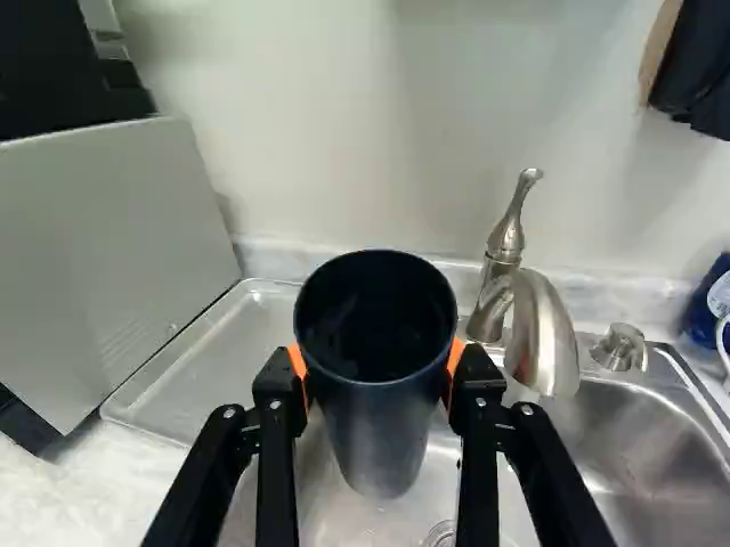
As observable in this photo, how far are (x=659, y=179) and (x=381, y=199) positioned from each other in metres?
0.403

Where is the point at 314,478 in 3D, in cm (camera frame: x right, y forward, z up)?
(-10.1, 44.1, -31.6)

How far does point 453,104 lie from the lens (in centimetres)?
38.2

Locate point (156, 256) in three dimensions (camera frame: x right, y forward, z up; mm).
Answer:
(-312, 385, 38)

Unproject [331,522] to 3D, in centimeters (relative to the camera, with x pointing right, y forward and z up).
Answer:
(-6.9, 41.3, -36.6)

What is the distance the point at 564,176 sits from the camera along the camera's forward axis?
0.398 m

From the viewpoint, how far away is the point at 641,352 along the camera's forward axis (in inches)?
13.54

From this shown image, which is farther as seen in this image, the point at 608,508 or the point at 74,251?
the point at 608,508

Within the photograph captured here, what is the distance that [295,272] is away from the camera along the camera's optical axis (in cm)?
57.5

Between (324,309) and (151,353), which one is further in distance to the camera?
(151,353)

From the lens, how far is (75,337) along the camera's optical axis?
0.301 m

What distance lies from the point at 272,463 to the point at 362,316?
82 millimetres

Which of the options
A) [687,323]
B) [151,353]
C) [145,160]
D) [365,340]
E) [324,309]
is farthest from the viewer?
[687,323]

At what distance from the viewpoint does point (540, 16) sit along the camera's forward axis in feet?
1.030

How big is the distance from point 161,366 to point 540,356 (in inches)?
19.42

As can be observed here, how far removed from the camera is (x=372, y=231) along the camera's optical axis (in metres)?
0.518

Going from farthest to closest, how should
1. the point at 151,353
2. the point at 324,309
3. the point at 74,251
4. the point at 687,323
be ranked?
the point at 687,323, the point at 151,353, the point at 74,251, the point at 324,309

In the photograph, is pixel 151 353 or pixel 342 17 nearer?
pixel 342 17

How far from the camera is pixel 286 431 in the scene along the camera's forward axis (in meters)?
0.111

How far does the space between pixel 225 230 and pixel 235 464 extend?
0.483 meters

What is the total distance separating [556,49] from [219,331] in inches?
25.47

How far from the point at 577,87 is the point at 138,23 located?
656 millimetres

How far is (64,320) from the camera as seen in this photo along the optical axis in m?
0.288
